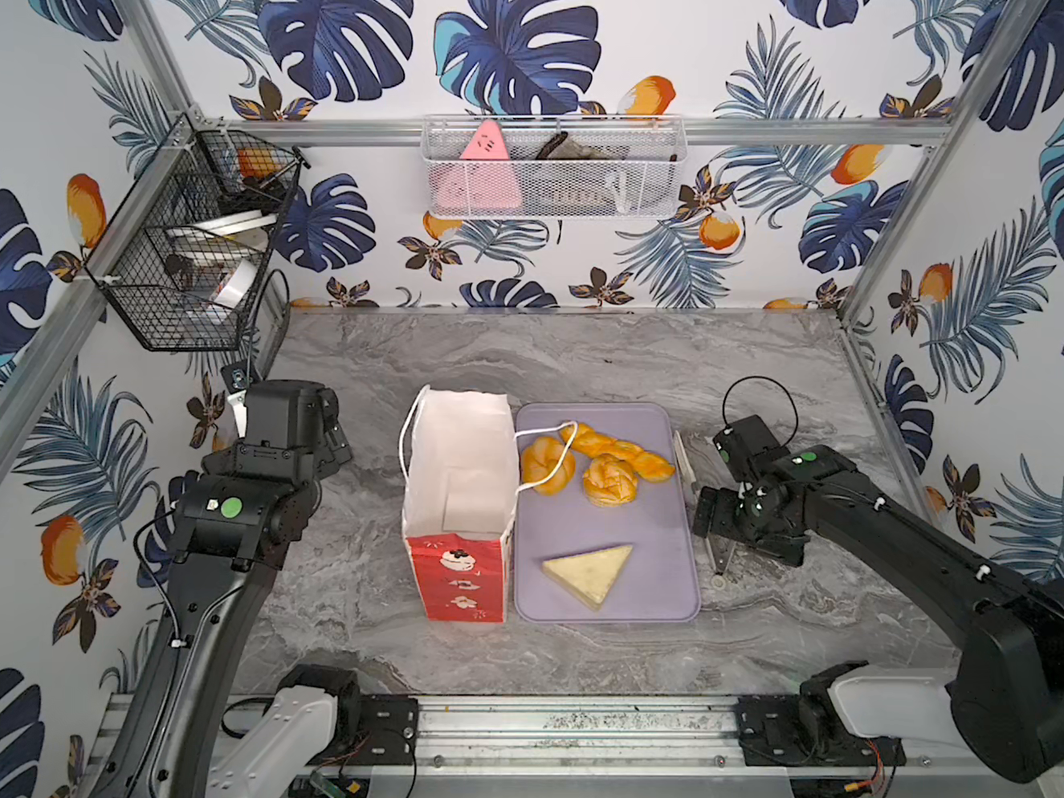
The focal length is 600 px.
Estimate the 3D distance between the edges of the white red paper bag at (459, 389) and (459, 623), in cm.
32.6
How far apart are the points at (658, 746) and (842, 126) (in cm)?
95.1
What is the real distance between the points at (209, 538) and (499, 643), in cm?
50.0
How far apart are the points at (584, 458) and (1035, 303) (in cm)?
66.5
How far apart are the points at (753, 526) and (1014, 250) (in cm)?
55.8
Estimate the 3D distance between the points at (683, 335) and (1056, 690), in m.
0.822
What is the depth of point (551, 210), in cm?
92.9
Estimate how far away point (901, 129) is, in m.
0.959
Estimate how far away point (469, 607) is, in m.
0.815
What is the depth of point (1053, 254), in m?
0.775
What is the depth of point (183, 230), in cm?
79.4
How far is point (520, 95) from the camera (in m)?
0.924
